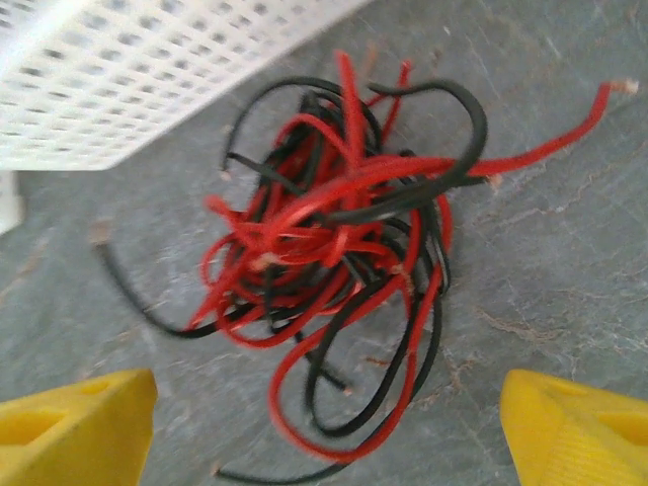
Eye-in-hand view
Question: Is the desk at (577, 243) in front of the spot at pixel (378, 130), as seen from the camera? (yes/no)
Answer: Yes

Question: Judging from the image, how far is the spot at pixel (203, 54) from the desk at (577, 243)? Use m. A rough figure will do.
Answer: Approximately 0.17 m.

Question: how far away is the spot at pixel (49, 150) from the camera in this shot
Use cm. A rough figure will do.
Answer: The camera is 19 cm from the spot at pixel (49, 150).

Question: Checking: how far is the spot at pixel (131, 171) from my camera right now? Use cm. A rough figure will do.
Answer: 24 cm, roughly.

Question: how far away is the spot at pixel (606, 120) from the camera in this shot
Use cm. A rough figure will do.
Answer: 14 cm.

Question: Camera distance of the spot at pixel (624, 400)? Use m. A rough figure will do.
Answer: Roughly 0.07 m from the viewpoint.

